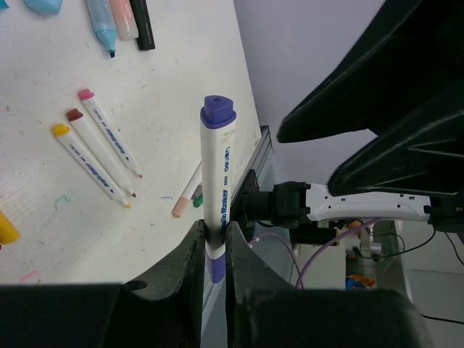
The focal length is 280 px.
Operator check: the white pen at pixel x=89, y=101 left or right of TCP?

Left

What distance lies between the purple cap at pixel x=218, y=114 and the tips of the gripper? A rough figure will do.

Roughly 7 centimetres

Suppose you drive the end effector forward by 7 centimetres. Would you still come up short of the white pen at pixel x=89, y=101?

Yes

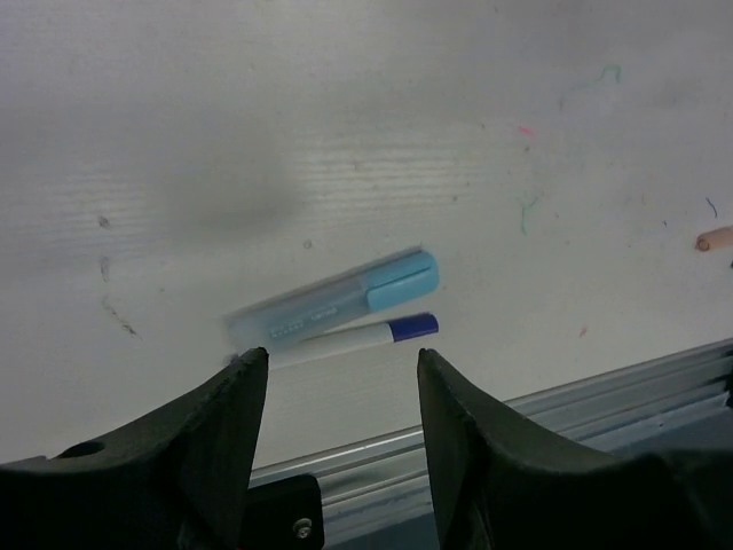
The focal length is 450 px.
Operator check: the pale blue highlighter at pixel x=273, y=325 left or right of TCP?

Left

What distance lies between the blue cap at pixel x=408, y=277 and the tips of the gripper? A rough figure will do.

Roughly 10 centimetres

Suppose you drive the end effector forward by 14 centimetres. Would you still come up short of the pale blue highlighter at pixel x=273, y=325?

No

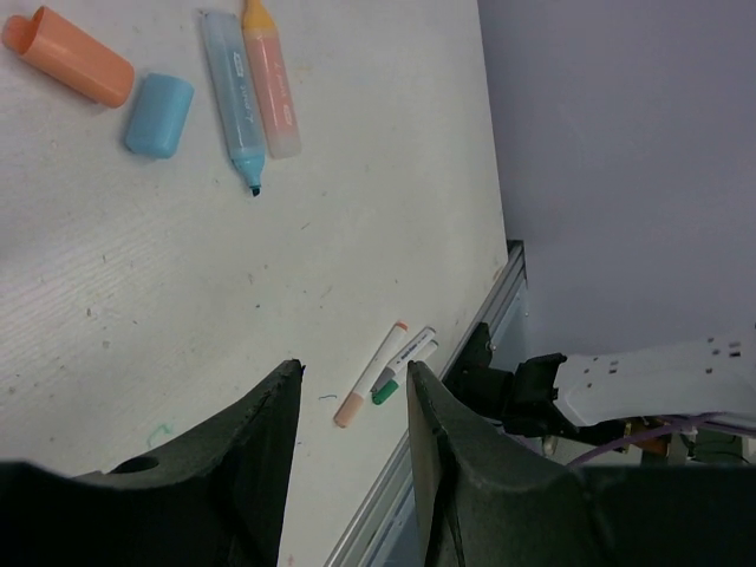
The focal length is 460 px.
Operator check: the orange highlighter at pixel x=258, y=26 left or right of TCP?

Left

